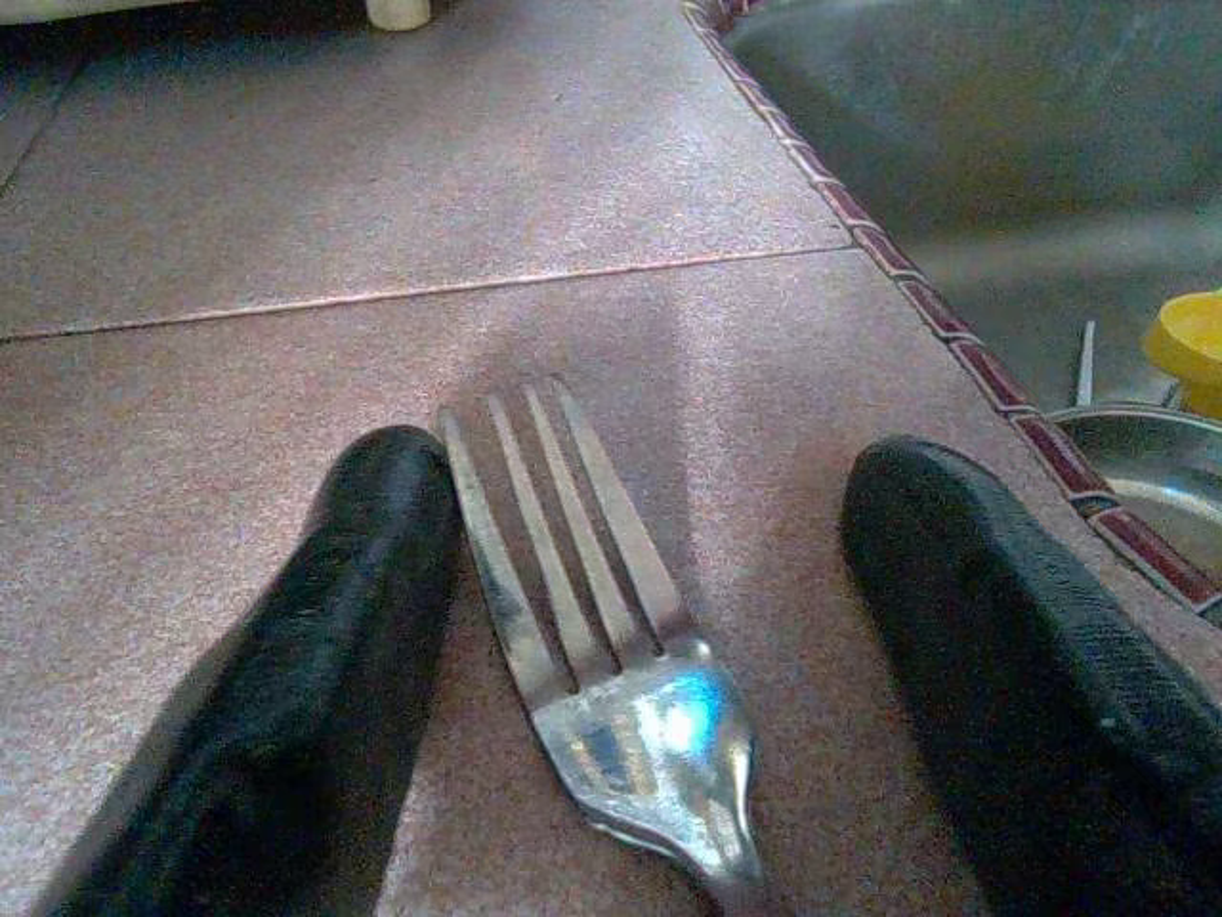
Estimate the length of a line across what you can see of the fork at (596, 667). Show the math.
Physical span ≈ 2.3 cm
Edges: (526, 703), (691, 620)
Apparent span = √((691 - 526)² + (703 - 620)²) = 185 px
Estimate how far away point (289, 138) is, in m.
0.193
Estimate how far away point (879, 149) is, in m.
0.340
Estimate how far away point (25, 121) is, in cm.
19.6
